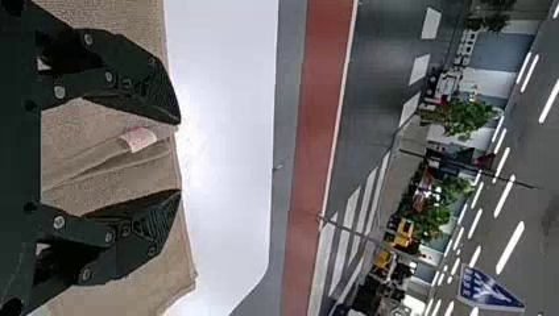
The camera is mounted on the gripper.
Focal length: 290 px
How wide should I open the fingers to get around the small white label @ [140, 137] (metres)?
About 0.027 metres.
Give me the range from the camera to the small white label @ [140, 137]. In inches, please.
Roughly 11.3 inches from the viewpoint.
